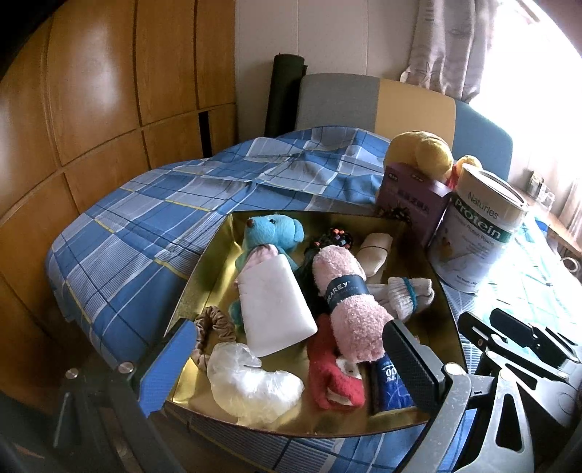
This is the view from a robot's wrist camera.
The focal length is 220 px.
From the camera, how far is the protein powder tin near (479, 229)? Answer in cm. 21.2 cm
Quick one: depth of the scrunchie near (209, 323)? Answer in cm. 23.3 cm
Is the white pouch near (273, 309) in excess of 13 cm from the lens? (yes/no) Yes
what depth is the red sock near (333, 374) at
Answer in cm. 15.3 cm
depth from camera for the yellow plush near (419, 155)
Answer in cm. 27.2 cm
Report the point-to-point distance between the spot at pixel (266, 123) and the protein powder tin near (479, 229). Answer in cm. 116.7 cm
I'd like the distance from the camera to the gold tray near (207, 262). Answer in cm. 26.5 cm
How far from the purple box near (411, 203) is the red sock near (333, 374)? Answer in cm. 26.2 cm
